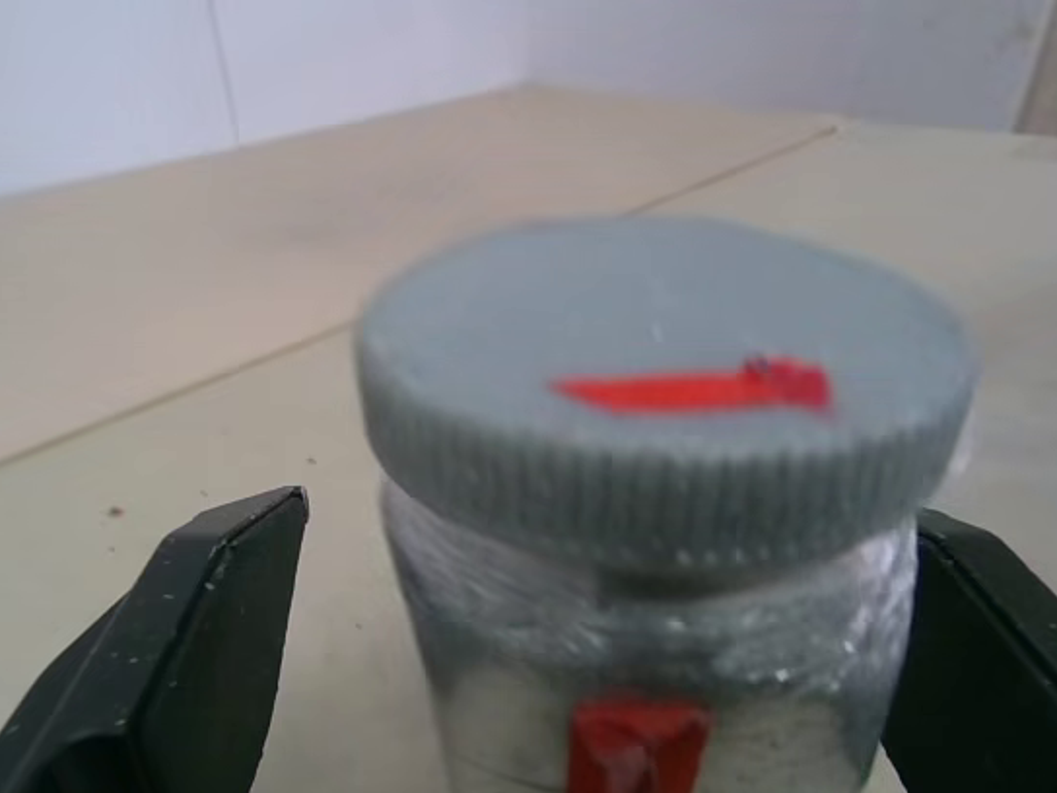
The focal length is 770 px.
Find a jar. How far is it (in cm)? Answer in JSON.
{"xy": [667, 685], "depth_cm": 5.9}
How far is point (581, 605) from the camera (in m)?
0.06
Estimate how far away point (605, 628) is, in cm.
6.0
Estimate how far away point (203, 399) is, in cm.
27.7
